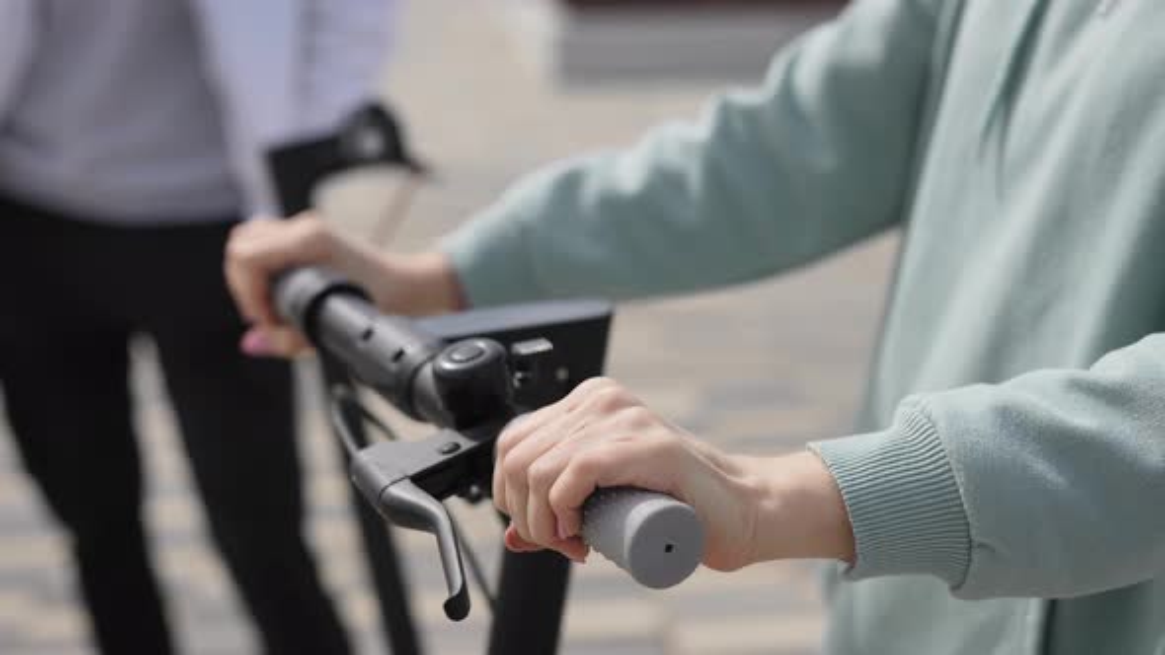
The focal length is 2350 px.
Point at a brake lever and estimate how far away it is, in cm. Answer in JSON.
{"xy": [425, 490], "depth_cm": 124.2}
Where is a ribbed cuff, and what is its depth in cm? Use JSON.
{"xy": [901, 500], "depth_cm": 118.8}
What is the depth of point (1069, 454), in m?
1.190
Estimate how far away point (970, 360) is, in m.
1.431
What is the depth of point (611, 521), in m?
1.122
